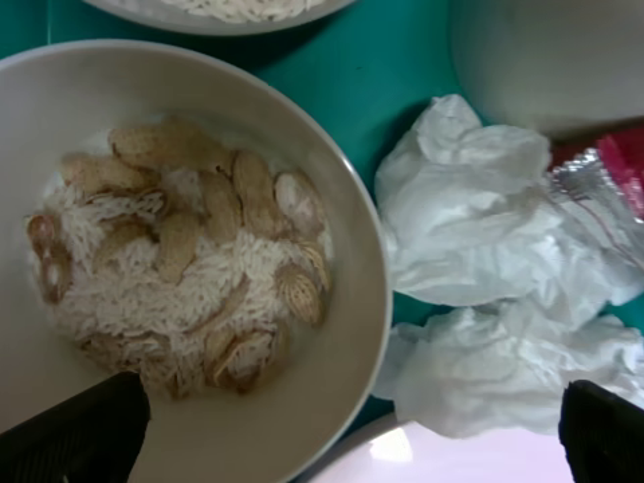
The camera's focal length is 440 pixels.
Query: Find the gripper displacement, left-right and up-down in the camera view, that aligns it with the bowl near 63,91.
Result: Left by 0.070 meters / up by 0.059 meters.
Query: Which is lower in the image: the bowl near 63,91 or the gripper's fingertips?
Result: The gripper's fingertips.
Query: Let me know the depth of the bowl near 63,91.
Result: Around 0.105 meters.
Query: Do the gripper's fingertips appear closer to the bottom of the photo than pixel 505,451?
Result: No.
